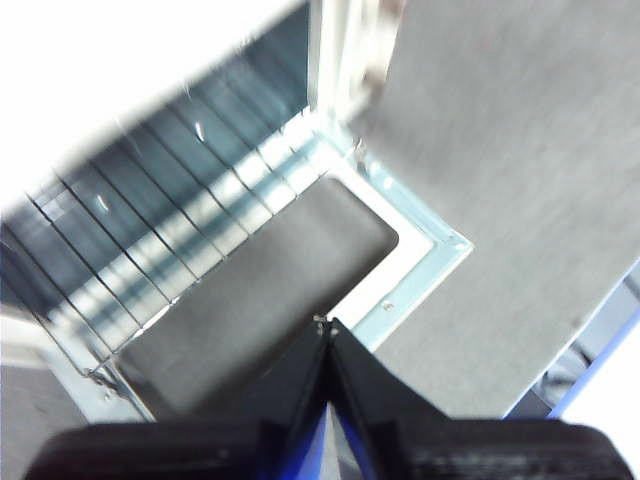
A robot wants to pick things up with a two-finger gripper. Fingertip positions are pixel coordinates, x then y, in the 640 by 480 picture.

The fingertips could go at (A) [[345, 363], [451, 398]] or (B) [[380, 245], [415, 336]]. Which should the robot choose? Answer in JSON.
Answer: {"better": "B", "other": "slips"}

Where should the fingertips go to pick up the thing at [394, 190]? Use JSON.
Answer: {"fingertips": [[355, 263], [454, 293]]}

